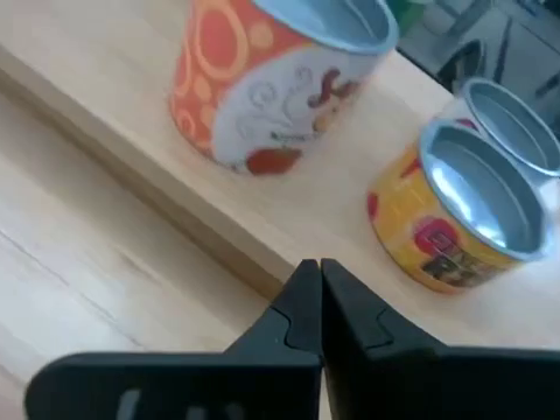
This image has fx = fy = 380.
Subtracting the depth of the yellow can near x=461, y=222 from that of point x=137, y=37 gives 2.5 centimeters.
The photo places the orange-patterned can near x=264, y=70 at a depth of 10.4 centimeters.
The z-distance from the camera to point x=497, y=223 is 16.0 centimeters.
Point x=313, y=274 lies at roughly 9.3 centimeters from the camera.
